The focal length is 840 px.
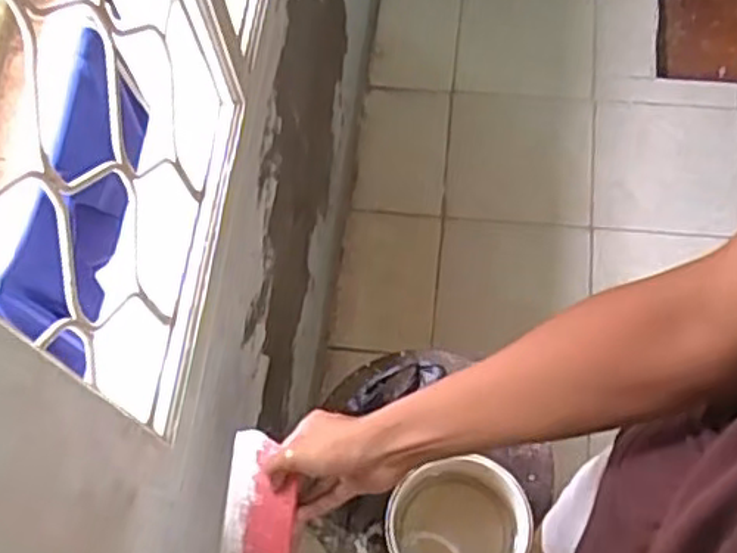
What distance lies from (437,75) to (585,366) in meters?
1.38

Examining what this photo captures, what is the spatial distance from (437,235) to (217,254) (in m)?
0.83

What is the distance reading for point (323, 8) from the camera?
1330 millimetres

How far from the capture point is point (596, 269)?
5.681ft

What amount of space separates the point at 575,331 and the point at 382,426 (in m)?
0.18

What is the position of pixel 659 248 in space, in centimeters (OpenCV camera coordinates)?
(58.7, -5.6, 170.1)

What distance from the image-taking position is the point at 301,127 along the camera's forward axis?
4.472ft

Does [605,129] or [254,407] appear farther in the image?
[605,129]

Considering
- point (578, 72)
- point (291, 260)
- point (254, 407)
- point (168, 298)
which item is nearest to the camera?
point (168, 298)

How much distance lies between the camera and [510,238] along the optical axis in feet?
5.64

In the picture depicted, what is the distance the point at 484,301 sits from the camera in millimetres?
1725

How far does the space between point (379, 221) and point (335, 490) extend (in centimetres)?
101.9

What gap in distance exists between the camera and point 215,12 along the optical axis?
828mm

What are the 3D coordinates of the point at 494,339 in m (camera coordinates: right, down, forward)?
(0.259, 0.130, 1.725)

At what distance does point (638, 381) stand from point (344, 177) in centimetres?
121.6

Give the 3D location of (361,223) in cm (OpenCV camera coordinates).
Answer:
(-1.3, -10.4, 165.7)

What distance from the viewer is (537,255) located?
1.73m

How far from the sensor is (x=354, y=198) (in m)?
1.74

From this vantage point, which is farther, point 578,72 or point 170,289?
point 578,72

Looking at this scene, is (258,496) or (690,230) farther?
(690,230)

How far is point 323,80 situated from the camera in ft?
4.60

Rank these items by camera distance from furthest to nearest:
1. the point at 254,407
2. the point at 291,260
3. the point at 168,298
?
the point at 291,260
the point at 254,407
the point at 168,298

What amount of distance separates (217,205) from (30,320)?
30.7 cm
